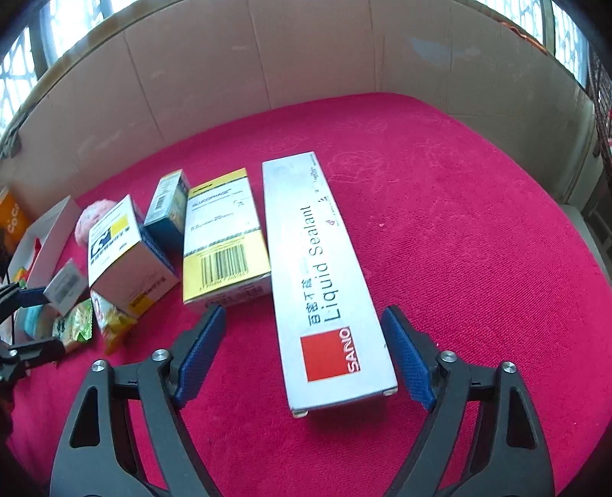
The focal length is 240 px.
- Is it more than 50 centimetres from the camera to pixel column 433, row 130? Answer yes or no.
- no
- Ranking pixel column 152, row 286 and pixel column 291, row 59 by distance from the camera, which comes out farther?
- pixel column 291, row 59
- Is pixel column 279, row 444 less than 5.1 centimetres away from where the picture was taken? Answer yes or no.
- no
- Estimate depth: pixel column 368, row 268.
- 14 centimetres
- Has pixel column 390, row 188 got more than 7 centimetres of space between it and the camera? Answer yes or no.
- yes
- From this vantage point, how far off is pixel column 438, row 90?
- 35 centimetres
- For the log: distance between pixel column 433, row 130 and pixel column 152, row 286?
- 33 centimetres
